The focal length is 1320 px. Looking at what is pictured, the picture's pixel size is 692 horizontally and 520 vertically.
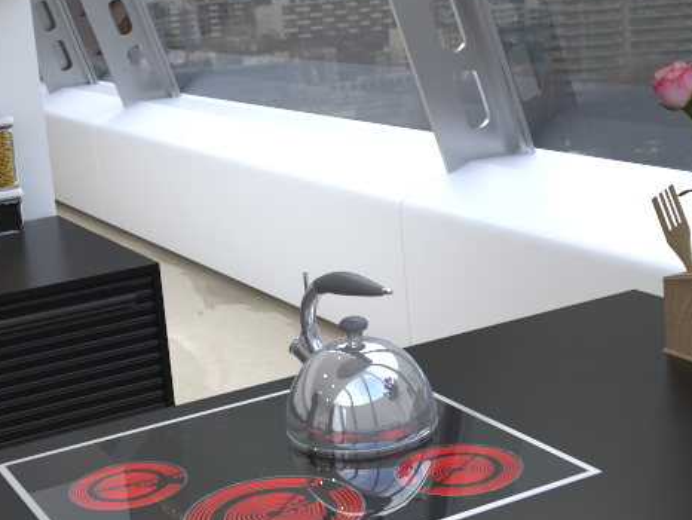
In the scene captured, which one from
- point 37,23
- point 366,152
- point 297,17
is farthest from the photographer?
point 37,23

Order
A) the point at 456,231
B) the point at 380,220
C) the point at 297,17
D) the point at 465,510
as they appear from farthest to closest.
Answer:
the point at 297,17
the point at 380,220
the point at 456,231
the point at 465,510

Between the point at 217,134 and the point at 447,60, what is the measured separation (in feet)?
6.66

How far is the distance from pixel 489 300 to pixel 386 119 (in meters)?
1.58

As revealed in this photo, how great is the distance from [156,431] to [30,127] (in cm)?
192

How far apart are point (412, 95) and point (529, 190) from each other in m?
1.18

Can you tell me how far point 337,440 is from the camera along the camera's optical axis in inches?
72.1

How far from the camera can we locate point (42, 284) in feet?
9.69

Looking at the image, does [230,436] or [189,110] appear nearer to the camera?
[230,436]

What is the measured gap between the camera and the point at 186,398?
15.5 feet

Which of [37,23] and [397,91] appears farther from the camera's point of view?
[37,23]

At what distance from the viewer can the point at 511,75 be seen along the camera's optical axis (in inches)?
184

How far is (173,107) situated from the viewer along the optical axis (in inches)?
287

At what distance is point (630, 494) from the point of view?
1.64 meters

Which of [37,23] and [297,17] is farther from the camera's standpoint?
[37,23]

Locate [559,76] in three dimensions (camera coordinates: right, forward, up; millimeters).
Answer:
(720, 4430, 620)

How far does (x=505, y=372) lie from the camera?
2.12m

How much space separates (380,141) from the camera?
540 centimetres

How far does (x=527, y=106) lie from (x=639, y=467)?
10.1ft

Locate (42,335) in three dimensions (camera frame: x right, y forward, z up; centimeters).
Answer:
(-68, 297, -17)

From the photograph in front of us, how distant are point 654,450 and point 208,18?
17.7 ft

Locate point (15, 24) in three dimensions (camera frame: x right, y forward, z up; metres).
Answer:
(-0.92, 3.61, 0.65)

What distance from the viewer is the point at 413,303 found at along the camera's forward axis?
4718mm
